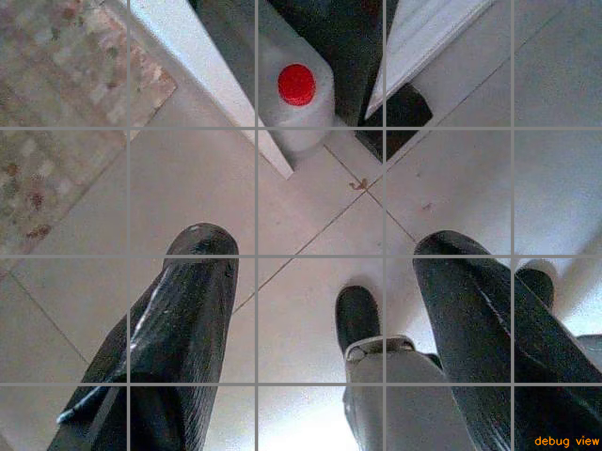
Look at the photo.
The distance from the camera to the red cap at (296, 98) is 449 millimeters.
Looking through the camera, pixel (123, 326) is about 63 millimeters away.
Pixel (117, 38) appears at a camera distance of 709 millimeters.
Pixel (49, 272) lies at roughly 718 millimeters from the camera.
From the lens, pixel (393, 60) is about 520 millimeters away.
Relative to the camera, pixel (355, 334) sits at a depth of 601 millimeters.
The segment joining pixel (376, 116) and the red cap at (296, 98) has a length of 208 millimeters.
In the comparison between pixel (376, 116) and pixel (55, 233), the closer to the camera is pixel (376, 116).
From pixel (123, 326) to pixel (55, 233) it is 795 millimeters.
